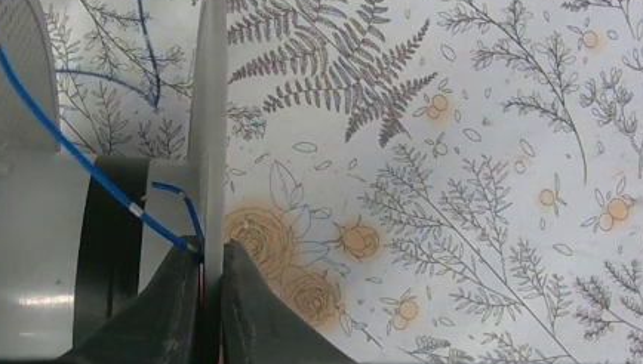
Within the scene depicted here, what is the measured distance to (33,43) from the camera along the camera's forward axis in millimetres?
202

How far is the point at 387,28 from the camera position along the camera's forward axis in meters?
0.343

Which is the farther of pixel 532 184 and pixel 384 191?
pixel 532 184

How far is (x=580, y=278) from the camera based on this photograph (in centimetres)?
37.3

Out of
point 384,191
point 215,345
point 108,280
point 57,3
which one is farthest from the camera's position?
point 384,191

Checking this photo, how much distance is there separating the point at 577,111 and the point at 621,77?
3.3cm

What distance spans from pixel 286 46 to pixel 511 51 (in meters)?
0.123

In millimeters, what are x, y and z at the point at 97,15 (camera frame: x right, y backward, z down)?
(-111, -302, -82)

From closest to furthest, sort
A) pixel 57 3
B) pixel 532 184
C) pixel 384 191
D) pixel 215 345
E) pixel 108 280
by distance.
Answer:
pixel 215 345 → pixel 108 280 → pixel 57 3 → pixel 384 191 → pixel 532 184

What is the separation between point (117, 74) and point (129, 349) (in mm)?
249

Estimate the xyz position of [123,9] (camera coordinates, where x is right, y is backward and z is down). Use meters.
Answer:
(-0.098, -0.306, -0.086)

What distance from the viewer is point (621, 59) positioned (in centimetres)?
38.1

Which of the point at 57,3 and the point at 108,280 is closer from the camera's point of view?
the point at 108,280

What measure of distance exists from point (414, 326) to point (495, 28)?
0.164 meters

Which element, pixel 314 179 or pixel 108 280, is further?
pixel 314 179

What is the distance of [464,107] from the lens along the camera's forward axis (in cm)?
35.5

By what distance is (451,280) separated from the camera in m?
0.353

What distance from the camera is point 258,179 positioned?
1.064 feet

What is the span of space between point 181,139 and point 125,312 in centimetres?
22.6

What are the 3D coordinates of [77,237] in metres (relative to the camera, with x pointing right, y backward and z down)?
(-0.068, -0.170, 0.016)

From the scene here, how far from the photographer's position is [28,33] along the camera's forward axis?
0.197m

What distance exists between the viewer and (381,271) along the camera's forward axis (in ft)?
1.123

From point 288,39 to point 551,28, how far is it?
0.146 meters
